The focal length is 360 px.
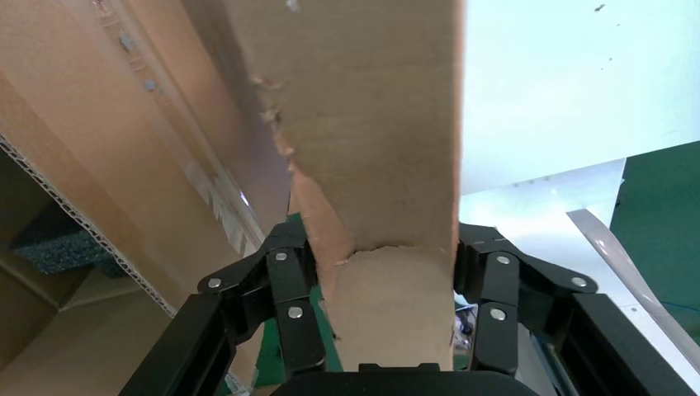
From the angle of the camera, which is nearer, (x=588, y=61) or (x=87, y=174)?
(x=87, y=174)

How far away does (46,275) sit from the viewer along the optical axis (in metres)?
0.416

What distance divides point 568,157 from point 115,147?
469 millimetres

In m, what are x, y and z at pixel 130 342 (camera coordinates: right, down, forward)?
(-0.218, 0.139, 0.353)

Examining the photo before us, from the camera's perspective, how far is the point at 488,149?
1.428ft

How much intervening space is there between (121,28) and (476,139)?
358 mm

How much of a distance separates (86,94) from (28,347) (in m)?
0.355

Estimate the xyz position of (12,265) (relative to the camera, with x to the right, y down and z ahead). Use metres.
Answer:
(-0.366, 0.068, 0.385)

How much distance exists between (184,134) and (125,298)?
25.5cm

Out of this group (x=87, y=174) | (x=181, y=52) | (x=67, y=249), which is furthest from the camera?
(x=67, y=249)

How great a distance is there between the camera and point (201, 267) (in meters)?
0.246

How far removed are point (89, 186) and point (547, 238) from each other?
0.928 metres

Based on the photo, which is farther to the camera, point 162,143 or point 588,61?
point 588,61

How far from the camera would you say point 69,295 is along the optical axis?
0.432 meters

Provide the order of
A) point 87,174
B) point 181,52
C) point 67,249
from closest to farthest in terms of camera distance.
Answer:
1. point 87,174
2. point 181,52
3. point 67,249

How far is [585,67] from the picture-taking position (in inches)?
14.61

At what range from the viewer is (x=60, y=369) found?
0.345 m

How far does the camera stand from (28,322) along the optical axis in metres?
0.388

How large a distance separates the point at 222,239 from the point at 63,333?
0.259 metres

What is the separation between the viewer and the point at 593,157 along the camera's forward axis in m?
0.443

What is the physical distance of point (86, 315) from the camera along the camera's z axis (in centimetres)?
40.1

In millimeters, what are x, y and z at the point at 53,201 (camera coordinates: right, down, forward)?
(-367, -1, 438)

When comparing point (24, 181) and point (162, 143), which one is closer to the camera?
point (162, 143)
